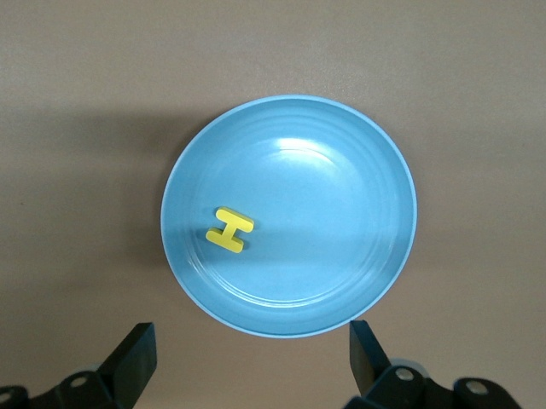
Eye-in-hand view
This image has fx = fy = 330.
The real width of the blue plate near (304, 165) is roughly 19 cm.
